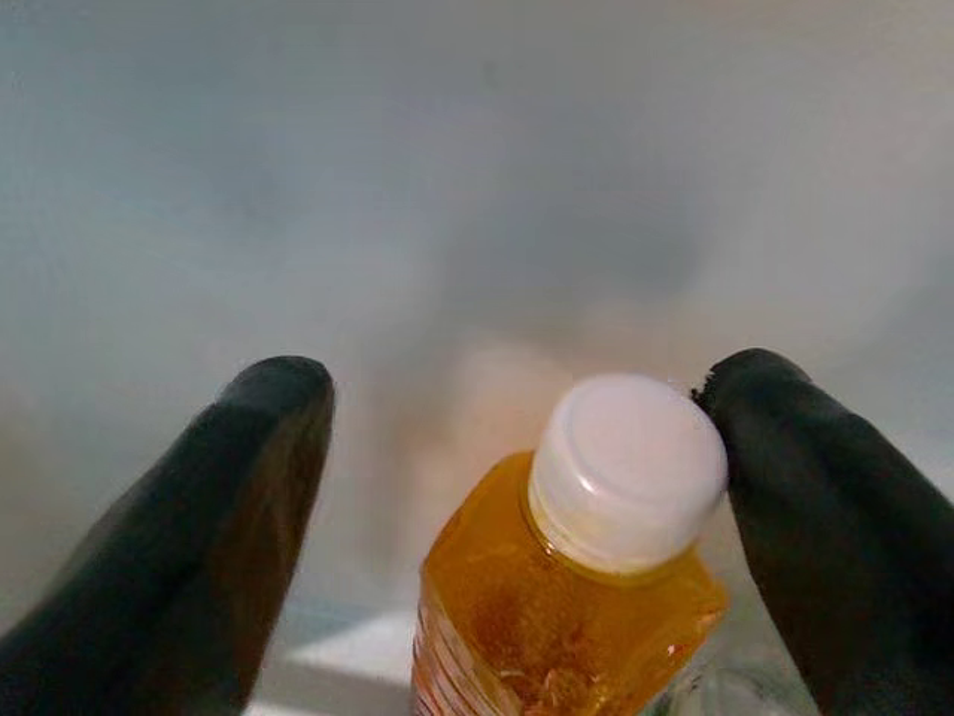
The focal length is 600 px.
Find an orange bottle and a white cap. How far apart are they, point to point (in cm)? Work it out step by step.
Orange bottle: at (576, 610), depth ≈ 9.0 cm
White cap: at (626, 472), depth ≈ 8.0 cm
Offset in the image plane ≈ 2.4 cm
Depth offset = 9.0 − 8.0 = 1.0 cm
Straight-line distance = √(offset in the image plane² + depth offset²) = √(2.4² + 1.0²) = 2.6 cm
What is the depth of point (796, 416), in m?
0.076
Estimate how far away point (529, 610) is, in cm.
9.1
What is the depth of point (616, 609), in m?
0.090
